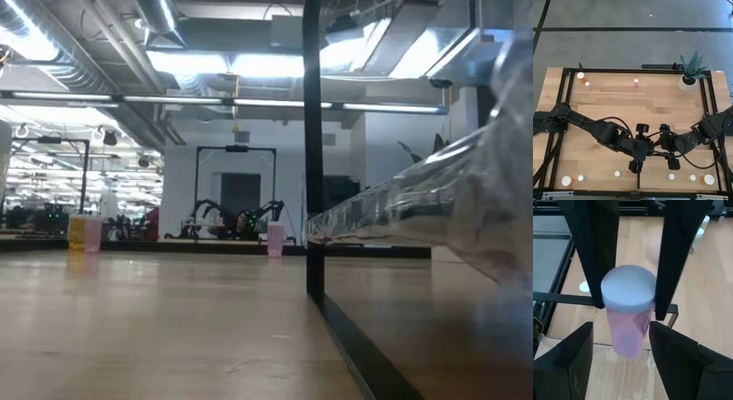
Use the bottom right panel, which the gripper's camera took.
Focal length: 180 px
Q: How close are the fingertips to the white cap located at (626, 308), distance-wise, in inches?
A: 1.3 in
